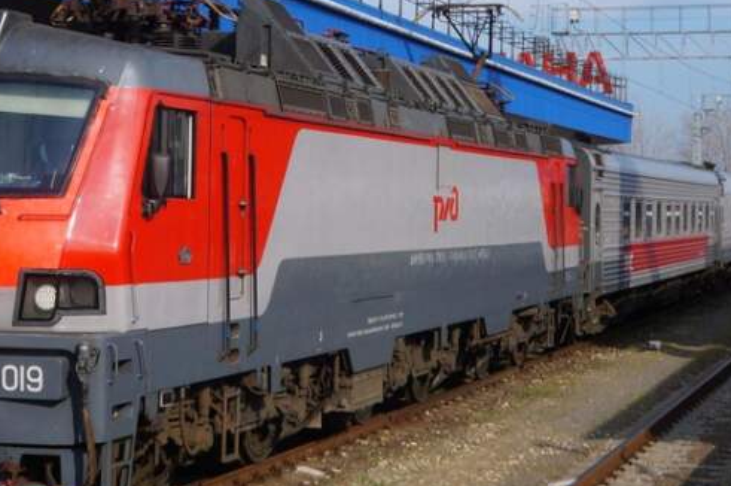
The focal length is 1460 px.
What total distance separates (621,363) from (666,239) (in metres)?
6.81

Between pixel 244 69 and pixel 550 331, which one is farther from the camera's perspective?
pixel 550 331

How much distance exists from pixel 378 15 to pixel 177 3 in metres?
15.2

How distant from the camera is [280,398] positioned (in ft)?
37.8

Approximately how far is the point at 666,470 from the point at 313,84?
4.52 metres

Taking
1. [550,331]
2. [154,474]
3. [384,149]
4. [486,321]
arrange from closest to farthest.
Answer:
[154,474] → [384,149] → [486,321] → [550,331]

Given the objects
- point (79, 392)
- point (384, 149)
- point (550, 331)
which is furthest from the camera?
point (550, 331)

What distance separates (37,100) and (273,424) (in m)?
3.95

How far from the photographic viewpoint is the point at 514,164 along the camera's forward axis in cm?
1716

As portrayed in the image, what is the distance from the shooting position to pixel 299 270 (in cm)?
1130

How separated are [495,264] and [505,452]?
3.57 meters

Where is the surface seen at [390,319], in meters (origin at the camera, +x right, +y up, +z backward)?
(0.23, -0.69, -13.34)

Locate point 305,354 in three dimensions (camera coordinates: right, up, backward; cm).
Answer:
(-47, -86, -1149)

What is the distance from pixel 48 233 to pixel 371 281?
180 inches

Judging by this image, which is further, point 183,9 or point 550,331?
point 550,331

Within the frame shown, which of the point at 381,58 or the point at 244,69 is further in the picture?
the point at 381,58

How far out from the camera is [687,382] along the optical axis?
1874 centimetres

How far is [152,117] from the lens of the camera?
9080mm

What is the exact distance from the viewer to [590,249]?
69.5 feet

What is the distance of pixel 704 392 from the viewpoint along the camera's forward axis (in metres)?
17.3

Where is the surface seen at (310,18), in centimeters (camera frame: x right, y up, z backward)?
(-91, 370, -2393)

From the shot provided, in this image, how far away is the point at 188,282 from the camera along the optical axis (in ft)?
31.3

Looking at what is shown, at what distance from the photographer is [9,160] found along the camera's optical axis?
896 cm
